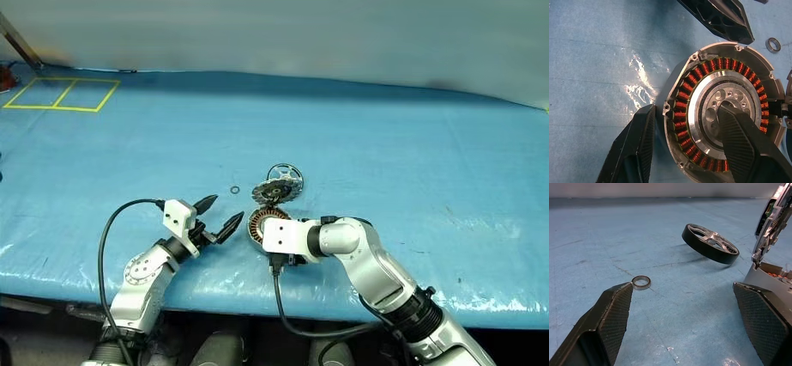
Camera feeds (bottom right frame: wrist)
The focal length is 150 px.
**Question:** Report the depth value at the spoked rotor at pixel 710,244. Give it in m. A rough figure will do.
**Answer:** about 0.18 metres

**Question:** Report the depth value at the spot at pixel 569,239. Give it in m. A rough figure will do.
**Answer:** about 0.23 metres

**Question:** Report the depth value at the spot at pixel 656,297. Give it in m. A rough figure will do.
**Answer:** about 0.15 metres

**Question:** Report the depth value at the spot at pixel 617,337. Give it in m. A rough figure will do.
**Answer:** about 0.08 metres

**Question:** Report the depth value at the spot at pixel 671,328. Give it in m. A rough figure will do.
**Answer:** about 0.12 metres

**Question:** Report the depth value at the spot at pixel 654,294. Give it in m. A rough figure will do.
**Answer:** about 0.15 metres

